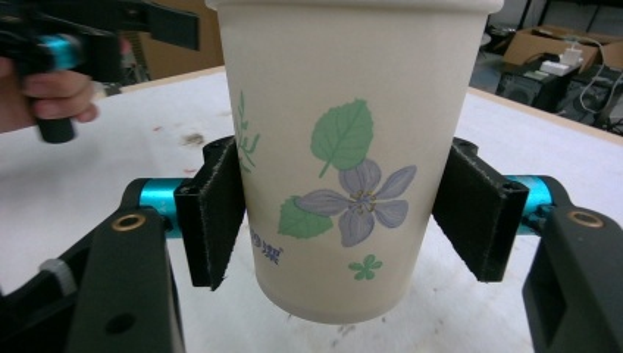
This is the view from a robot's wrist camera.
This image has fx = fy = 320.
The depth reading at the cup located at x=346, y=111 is 6.8 centimeters.
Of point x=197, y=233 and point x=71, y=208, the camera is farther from point x=71, y=208.
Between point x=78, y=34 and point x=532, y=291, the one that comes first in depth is point x=532, y=291.
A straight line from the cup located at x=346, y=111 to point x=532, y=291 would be 5.9 centimeters long.
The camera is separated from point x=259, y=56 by 6.8 centimeters.
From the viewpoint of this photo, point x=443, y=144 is 8.2 centimeters away.
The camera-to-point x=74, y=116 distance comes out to 24.0 centimeters.
